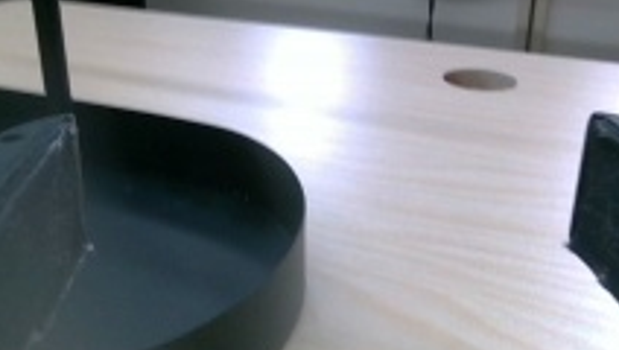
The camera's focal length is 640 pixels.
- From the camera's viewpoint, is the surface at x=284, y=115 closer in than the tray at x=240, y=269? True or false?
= false
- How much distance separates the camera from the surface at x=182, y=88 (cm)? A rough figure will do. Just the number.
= 42
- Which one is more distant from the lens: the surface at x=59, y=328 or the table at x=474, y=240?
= table at x=474, y=240
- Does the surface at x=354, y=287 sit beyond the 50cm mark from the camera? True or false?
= false
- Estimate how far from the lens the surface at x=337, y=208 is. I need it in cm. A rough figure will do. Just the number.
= 27
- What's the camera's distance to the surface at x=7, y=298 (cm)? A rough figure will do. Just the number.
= 7
